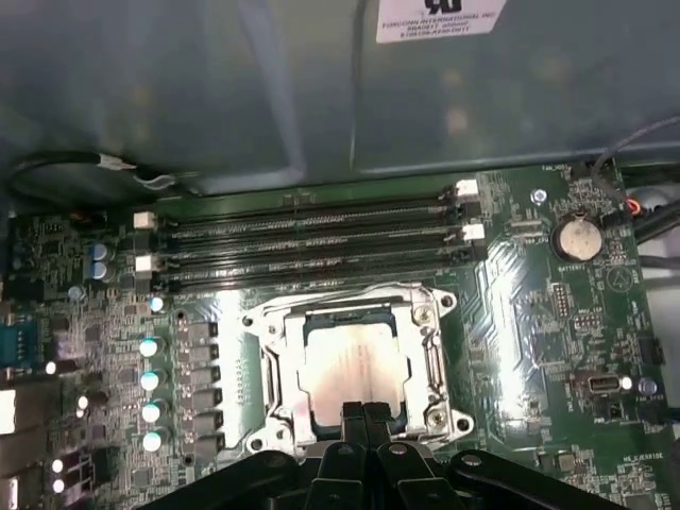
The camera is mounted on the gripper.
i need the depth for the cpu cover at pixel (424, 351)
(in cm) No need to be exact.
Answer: 19cm
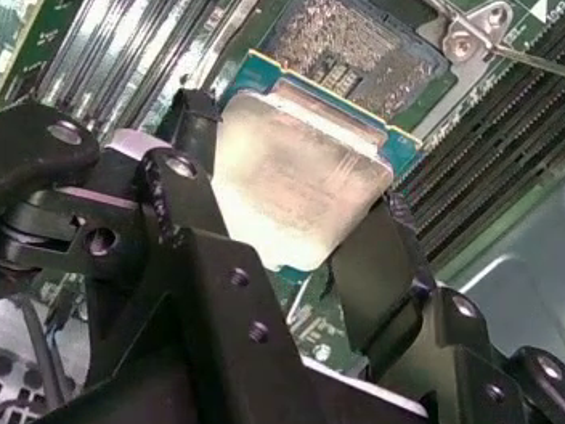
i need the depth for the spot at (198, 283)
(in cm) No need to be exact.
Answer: 8cm
